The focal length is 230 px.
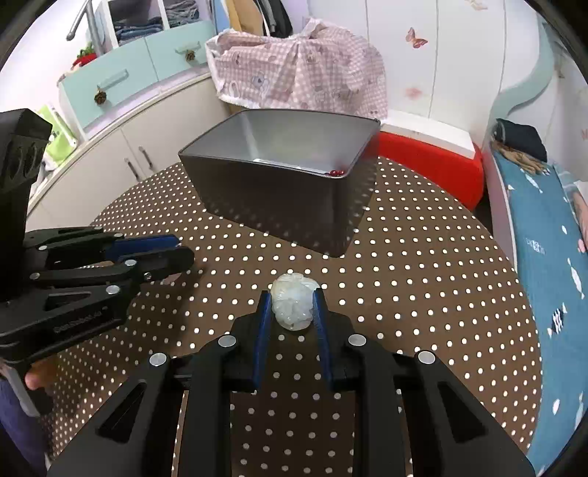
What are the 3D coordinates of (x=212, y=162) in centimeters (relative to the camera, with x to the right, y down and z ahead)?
(-5.4, -5.8, 14.7)

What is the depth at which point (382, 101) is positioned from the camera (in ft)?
3.118

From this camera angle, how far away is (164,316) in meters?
0.149

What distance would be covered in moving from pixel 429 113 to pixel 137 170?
1.528m

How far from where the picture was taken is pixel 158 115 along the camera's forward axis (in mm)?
655

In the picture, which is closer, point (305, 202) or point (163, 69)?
point (305, 202)

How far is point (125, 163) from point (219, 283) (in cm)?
77.8

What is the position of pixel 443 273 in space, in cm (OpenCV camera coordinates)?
(11.1, 2.1, 13.7)

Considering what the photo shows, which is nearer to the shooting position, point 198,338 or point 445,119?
point 198,338

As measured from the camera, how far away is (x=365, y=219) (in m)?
0.179

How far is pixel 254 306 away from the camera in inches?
5.74

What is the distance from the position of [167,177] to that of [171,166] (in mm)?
30

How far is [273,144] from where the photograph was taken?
0.228 metres

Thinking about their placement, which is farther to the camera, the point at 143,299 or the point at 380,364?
the point at 143,299

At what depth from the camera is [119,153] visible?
58.6 cm

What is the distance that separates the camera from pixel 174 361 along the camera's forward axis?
0.228 feet

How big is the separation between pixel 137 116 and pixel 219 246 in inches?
30.87

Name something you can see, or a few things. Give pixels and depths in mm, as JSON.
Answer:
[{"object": "pale white carved pendant", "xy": [294, 302], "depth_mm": 119}, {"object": "red stool", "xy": [430, 161], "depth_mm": 931}, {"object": "box", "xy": [279, 198], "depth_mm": 142}]
